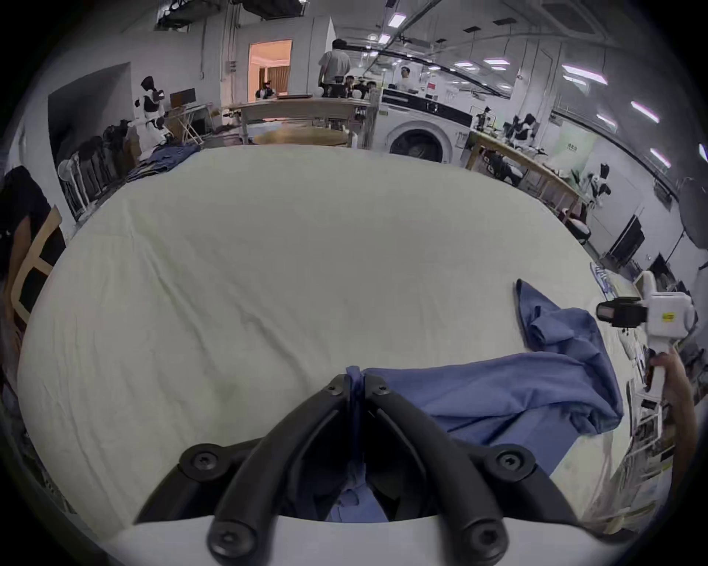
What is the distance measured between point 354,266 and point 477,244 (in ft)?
0.861

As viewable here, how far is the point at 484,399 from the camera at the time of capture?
5.62 inches

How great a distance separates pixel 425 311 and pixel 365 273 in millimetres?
89

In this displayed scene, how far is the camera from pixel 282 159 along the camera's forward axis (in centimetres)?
53.4

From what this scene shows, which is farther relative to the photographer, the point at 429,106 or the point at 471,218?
the point at 429,106

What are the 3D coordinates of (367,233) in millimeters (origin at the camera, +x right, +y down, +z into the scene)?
(20, -79, 325)

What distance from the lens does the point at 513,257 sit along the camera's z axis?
14.19 inches

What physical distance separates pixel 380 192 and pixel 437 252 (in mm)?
208

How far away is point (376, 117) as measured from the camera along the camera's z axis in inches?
36.20

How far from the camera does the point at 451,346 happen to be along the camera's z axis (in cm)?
21.5

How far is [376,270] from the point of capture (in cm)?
27.6

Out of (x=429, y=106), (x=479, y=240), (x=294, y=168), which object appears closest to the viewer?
(x=479, y=240)

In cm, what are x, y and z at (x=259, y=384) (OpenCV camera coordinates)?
(-8.5, 9.1, 16.2)

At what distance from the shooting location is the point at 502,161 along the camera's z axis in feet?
9.348

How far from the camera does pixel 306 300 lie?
0.755 ft

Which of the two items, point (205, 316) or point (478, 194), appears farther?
point (478, 194)

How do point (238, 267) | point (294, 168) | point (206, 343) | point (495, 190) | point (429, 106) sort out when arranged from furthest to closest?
1. point (429, 106)
2. point (495, 190)
3. point (294, 168)
4. point (238, 267)
5. point (206, 343)

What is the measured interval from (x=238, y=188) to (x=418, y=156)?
116.3cm

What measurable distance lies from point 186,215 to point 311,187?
0.265 metres

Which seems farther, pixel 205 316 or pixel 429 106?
pixel 429 106

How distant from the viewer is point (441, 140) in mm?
1015

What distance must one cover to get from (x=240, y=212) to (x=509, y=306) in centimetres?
47.2

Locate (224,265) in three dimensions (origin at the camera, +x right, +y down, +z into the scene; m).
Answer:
(-0.171, -0.023, 0.242)
